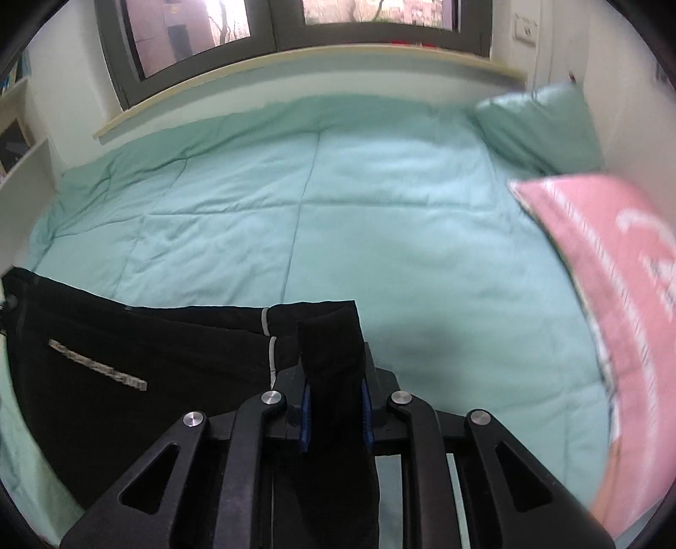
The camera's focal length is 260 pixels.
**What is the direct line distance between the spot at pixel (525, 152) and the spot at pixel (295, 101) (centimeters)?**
55.2 cm.

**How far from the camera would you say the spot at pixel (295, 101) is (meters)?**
0.536 m.

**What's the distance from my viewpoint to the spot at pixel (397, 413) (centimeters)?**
7.1 cm.

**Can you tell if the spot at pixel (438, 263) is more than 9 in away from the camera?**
Yep.

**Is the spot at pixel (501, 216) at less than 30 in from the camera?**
Yep.

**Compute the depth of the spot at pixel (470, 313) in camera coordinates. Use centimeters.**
32.5 cm.

